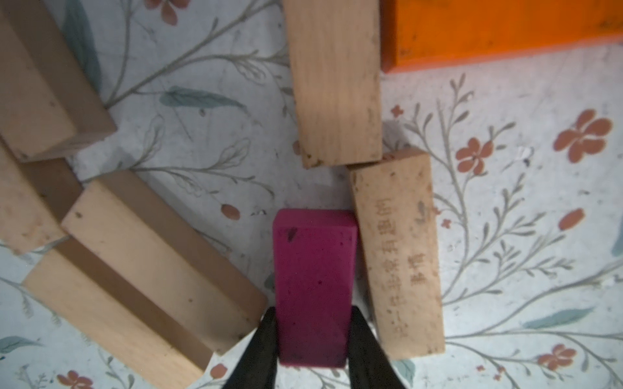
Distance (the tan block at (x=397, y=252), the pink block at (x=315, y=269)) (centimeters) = 2.8
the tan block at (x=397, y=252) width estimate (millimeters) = 25
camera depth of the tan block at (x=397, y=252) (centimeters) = 7.4
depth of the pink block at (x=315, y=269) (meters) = 0.074
